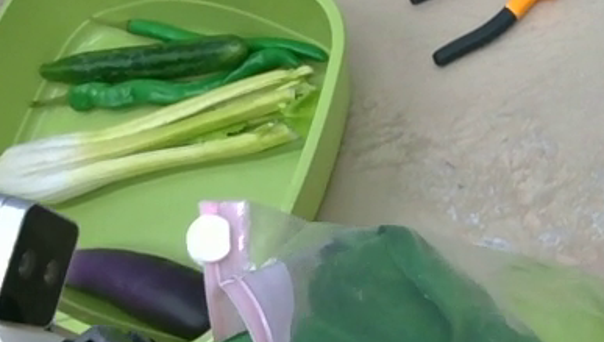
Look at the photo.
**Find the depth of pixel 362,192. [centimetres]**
48.4 centimetres.

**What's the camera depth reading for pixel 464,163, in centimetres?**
46.1 centimetres.

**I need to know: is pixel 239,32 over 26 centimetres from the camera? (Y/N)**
Y.

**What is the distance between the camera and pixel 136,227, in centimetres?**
55.2 centimetres.

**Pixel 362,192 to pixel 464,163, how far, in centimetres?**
7.3 centimetres.

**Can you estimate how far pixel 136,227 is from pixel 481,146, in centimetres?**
27.9 centimetres.

